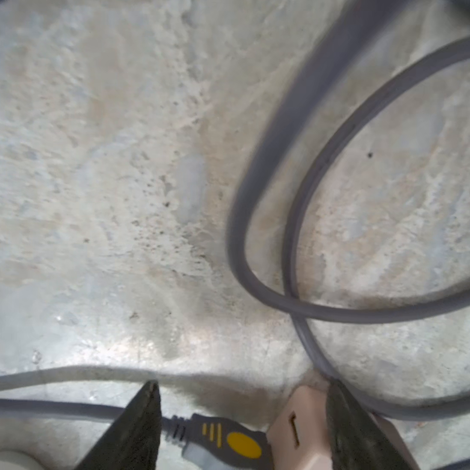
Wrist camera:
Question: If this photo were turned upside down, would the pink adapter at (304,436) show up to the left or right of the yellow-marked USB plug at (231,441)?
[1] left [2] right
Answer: 1

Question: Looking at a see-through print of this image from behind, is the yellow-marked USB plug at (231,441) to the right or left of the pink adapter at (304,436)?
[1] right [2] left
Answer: 1

